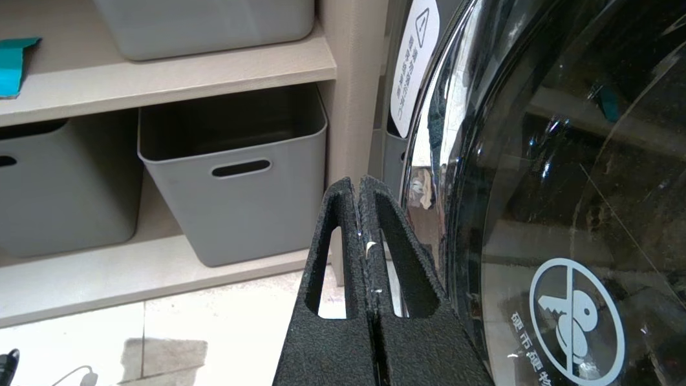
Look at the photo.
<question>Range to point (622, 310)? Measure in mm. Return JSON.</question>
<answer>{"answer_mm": 159}</answer>
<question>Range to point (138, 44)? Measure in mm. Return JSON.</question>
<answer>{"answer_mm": 460}</answer>
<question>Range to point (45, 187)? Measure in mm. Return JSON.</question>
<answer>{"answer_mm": 624}</answer>
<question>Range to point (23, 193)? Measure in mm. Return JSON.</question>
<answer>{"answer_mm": 621}</answer>
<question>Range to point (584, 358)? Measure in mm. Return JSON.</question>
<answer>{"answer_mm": 175}</answer>
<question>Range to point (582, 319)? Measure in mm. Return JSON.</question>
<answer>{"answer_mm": 175}</answer>
